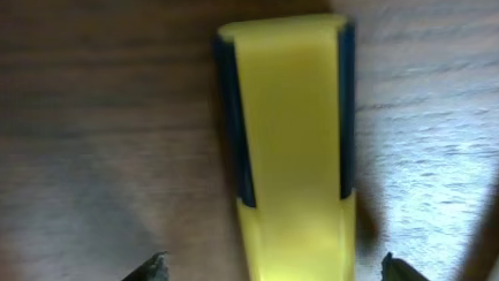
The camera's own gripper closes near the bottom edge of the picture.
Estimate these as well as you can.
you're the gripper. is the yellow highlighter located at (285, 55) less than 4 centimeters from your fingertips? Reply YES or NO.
NO
